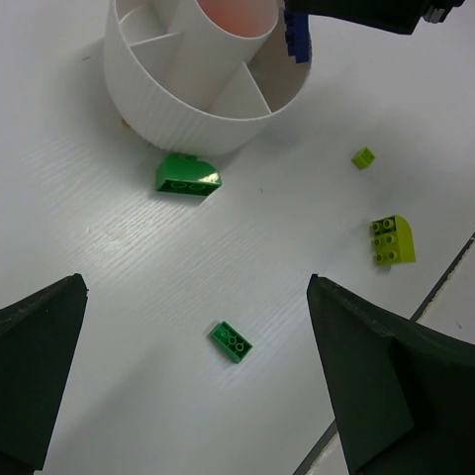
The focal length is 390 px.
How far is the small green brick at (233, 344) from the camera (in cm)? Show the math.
Actual span ≈ 3.3 cm
Edges: (214, 328), (245, 355)
Apparent span = sqrt((245 - 214)^2 + (355 - 328)^2) = 41 px
Distance from the camera = focal length * actual span / apparent span = 390 * 3.3 / 41 = 31.4 cm
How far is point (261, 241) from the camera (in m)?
0.353
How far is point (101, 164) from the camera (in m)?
0.313
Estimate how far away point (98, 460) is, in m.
0.272
